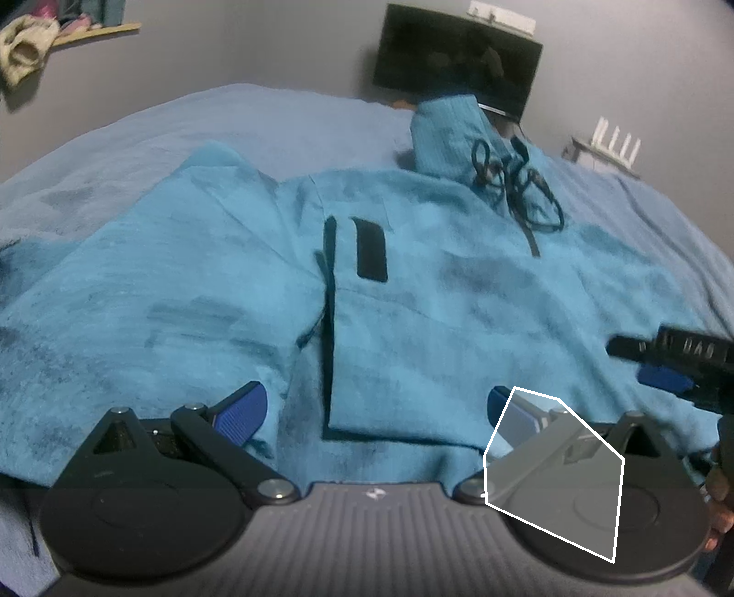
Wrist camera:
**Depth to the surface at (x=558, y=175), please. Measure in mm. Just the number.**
711

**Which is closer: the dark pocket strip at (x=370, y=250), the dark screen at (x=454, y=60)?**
dark pocket strip

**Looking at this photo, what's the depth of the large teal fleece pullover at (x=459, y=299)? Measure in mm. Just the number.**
297

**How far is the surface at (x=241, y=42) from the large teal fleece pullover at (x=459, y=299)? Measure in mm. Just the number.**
2365

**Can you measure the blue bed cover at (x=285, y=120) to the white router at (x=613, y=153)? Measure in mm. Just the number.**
2049

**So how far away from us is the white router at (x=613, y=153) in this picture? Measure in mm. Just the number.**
1590

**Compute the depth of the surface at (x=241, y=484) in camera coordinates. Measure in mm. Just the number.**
61

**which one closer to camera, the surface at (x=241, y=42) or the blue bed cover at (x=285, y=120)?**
blue bed cover at (x=285, y=120)

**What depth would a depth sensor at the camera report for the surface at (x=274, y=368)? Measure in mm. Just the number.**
182

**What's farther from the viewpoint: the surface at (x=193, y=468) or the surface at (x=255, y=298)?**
surface at (x=255, y=298)

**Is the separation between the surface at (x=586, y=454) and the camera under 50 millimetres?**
No.

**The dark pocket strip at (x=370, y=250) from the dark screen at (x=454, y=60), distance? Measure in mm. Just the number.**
1746

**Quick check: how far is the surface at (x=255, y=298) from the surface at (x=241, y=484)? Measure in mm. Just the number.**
139

